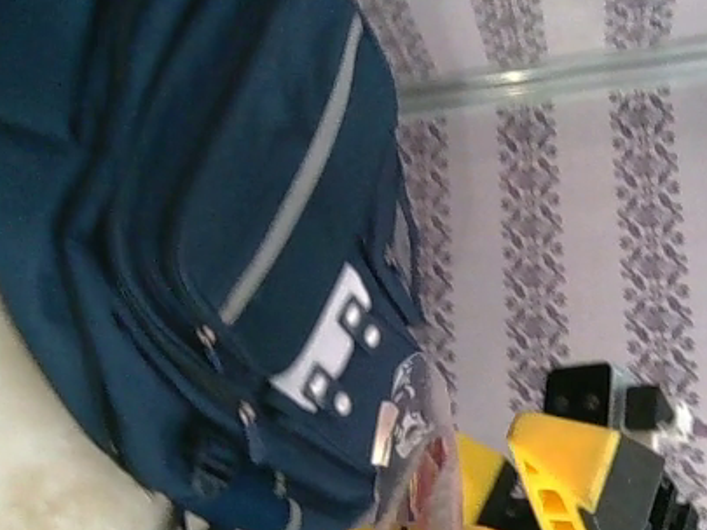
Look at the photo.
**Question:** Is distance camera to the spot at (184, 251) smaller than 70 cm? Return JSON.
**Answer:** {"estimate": true}

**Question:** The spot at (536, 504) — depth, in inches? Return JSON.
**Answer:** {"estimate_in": 9.5}

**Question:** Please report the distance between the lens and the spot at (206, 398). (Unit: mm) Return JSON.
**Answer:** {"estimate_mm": 400}

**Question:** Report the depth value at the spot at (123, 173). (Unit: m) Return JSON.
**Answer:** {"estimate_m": 0.330}

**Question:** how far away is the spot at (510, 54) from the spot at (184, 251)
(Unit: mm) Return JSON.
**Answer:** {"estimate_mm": 575}

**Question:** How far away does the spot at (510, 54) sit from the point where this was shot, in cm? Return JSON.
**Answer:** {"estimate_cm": 80.0}

